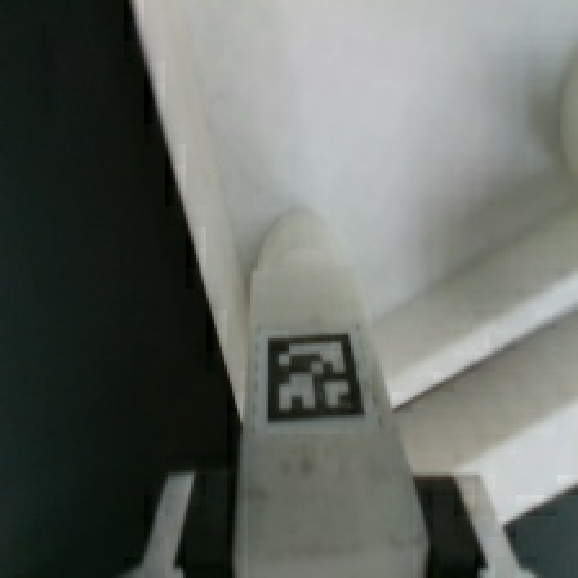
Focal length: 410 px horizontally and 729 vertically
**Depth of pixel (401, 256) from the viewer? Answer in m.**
0.150 metres

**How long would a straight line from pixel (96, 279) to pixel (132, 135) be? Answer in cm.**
3.4 centimetres

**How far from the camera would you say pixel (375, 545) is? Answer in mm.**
61 millimetres

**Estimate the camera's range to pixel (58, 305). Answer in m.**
0.152 metres

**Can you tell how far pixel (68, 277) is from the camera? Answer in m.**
0.149 metres

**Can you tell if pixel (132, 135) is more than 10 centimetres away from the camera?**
Yes

